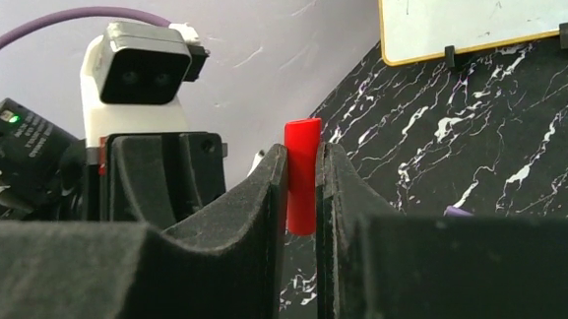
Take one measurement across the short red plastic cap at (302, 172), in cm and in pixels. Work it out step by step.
True span ~ 3.8 cm
Opposite edges: (302, 120), (302, 235)
Span in pixels = 235 - 120 = 115 px
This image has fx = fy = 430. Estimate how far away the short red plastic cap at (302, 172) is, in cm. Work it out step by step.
Depth = focal length * true span / span in pixels = 430 * 3.8 / 115 = 14.2 cm
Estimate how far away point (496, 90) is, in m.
0.543
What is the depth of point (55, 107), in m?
0.596
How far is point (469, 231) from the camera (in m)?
0.034
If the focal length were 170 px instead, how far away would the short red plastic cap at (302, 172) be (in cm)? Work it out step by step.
Depth = focal length * true span / span in pixels = 170 * 3.8 / 115 = 5.6 cm
